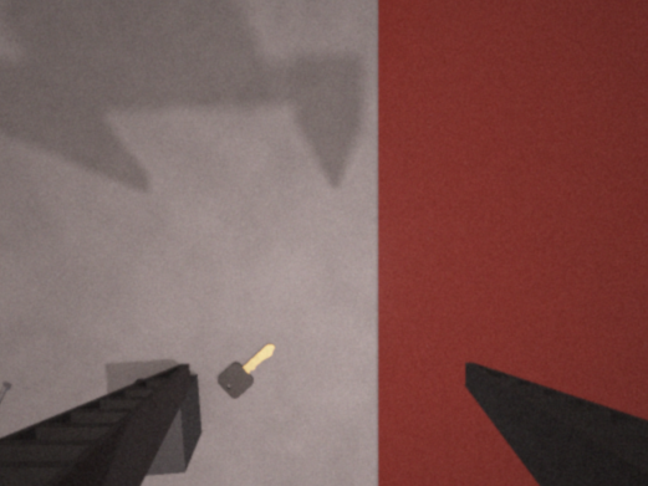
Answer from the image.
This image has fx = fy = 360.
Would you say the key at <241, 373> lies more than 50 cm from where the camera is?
no
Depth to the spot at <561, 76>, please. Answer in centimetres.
99.5 cm
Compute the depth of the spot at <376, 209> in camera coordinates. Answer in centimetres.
32.3 cm
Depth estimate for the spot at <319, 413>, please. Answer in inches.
12.9 in
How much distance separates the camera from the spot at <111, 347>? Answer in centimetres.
30.6 cm
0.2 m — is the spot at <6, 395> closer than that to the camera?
no
